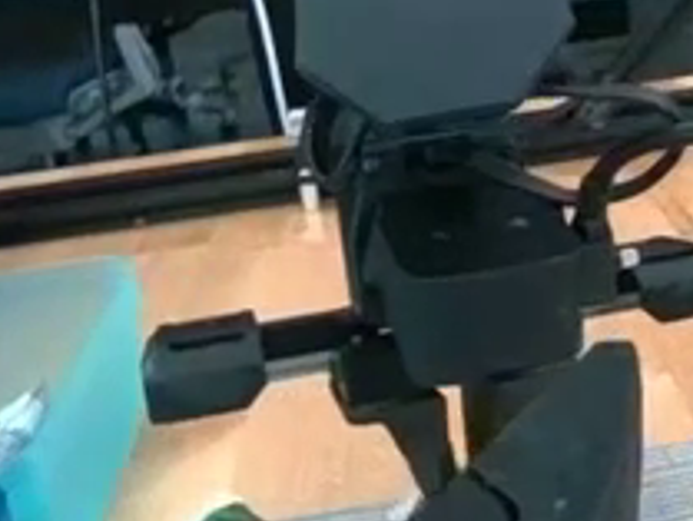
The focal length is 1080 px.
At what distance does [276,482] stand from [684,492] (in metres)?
0.164

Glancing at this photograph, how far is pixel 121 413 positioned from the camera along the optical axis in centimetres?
48.2

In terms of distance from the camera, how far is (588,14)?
104.4 cm

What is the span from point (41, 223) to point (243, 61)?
1.163 ft

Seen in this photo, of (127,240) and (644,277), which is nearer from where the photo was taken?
(644,277)

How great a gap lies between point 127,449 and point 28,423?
0.135 feet

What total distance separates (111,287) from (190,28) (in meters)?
0.605

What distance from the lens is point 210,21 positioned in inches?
42.67

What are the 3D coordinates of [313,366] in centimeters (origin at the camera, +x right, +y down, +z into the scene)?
(-0.9, 3.2, 33.9)

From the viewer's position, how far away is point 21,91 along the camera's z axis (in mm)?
1142

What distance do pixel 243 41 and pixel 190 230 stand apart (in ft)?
1.251

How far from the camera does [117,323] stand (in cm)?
48.8

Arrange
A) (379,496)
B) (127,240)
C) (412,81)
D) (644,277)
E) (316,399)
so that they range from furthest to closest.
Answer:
(127,240) > (316,399) > (379,496) > (644,277) > (412,81)

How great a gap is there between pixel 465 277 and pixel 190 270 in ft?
1.421

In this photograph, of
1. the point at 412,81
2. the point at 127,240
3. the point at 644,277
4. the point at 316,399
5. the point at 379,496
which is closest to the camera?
the point at 412,81

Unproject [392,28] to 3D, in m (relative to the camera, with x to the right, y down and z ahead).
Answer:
(0.011, -0.053, 0.245)

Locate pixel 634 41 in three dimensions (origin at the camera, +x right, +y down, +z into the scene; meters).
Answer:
(0.203, -0.155, 0.732)

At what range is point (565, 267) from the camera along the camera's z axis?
272 millimetres

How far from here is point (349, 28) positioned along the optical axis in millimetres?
245

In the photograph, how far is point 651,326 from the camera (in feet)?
1.667

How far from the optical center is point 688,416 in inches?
16.92

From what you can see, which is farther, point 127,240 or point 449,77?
point 127,240

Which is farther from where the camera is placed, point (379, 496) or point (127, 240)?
point (127, 240)
